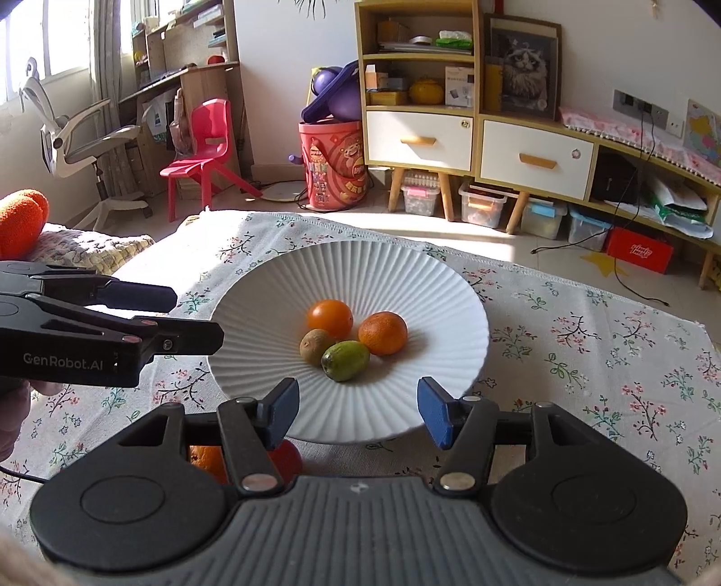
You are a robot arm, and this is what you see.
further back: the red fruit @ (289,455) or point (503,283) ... Point (503,283).
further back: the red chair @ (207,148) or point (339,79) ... The red chair @ (207,148).
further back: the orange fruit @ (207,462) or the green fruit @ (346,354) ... The green fruit.
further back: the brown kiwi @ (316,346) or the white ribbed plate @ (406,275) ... The white ribbed plate.
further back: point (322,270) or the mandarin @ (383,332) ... Point (322,270).
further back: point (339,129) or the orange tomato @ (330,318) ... Point (339,129).
